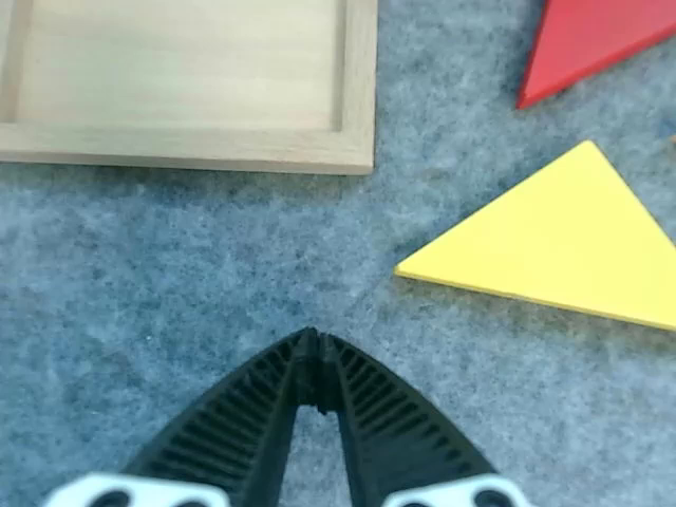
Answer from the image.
Operator: Camera distance of the yellow triangle at pixel (554, 246)? Give it in centimeters.
Robot: 13.7 centimetres
Operator: Camera distance of the point at (106, 423)? Give it in centimeters.
Robot: 13.5 centimetres
Operator: Camera distance of the point at (141, 124)? Give it in centimeters.
Robot: 14.9 centimetres
Operator: Camera distance of the point at (377, 463)? Give it in centimeters.
Robot: 8.3 centimetres
Operator: Camera distance of the point at (133, 223)? Give it in centimeters.
Robot: 14.4 centimetres
Operator: Camera distance of the point at (45, 192)? Give it in centimeters.
Robot: 14.6 centimetres
Operator: please estimate depth for the point at (387, 299)
Give it in centimeters.
Robot: 14.1 centimetres
